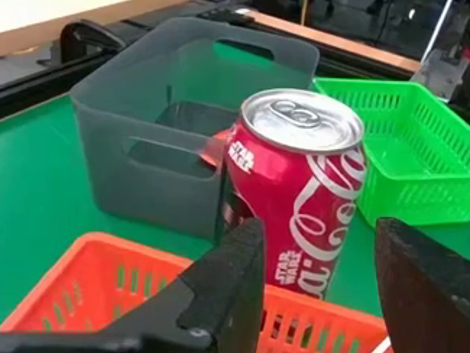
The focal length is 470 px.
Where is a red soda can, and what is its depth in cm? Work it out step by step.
Location: (294, 185)
Endpoints: (226, 168), (355, 207)
Span in the image = √((355 - 226)² + (207 - 168)²) = 135 px
True span ≈ 5.8 cm
Distance from the camera = focal length · true span / span in the image = 470 · 5.8 / 135 = 20.2 cm
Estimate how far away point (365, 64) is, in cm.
59.6
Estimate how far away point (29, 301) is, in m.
0.182
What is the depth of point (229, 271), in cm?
7.5
